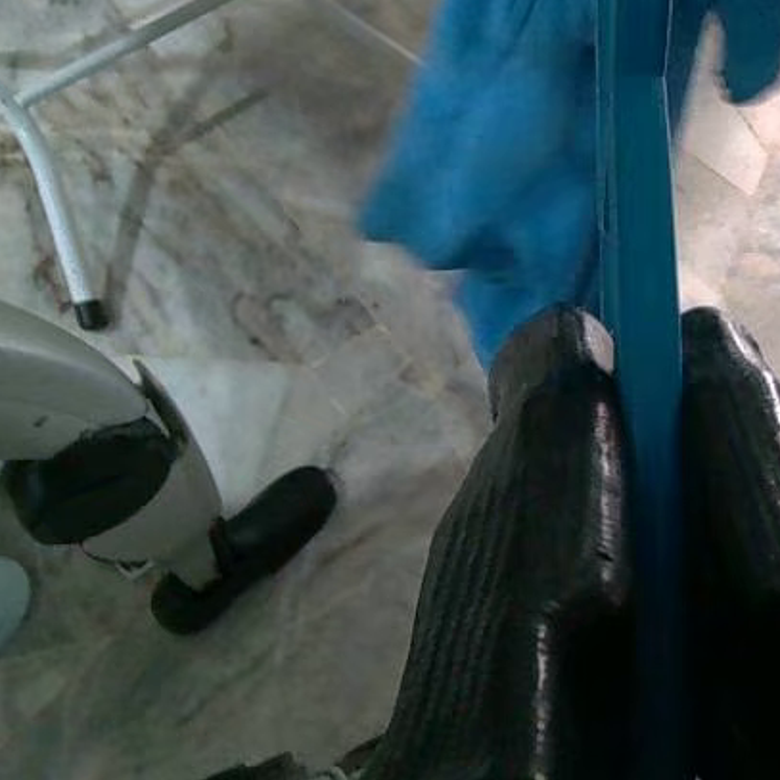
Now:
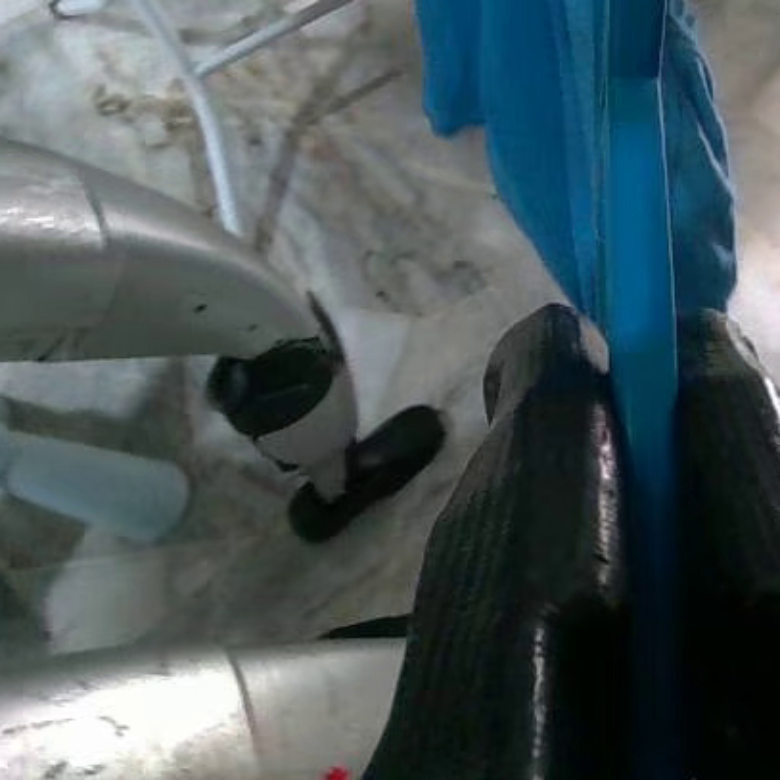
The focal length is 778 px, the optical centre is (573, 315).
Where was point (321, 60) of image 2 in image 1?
[175, 82]
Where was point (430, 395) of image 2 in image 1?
[315, 453]
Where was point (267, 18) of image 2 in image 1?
[110, 37]
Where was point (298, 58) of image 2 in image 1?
[148, 81]
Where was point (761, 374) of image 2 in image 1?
on the gripper
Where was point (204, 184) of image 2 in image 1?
[41, 229]
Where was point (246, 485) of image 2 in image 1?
[102, 574]
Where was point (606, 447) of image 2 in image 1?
on the gripper
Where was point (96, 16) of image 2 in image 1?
out of view
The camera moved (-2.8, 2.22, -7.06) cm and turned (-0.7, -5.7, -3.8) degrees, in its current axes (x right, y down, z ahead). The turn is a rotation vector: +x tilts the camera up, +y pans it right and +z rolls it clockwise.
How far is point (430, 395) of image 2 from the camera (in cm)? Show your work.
Same point in image 1: (315, 453)
Lens distortion: small
Without the rotation = (315, 453) rotated by (0.7, 5.7, 3.8) degrees = (391, 425)
Disparity in x = 391 - 430 = -39 px
Pixels from centre = 391 - 573 = -182 px
Depth = (focal length * move right - pixels from centre * move ahead) / disparity = (778 * (-2.8) - (-182) * (-7.06)) / (-39) = (-2178.4 - 1284.92) / (-39) = -3463.32 / (-39) = 88.8 cm
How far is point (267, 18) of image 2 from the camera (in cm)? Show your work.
Same point in image 1: (110, 37)
Lens distortion: small
Without the rotation = (110, 37) rotated by (0.7, 5.7, 3.8) degrees = (226, 14)
Disparity in x = 226 - 267 = -41 px
Pixels from centre = 226 - 573 = -347 px
Depth = (focal length * move right - pixels from centre * move ahead) / disparity = (778 * (-2.8) - (-347) * (-7.06)) / (-41) = (-2178.4 - 2449.82) / (-41) = -4628.22 / (-41) = 112.9 cm
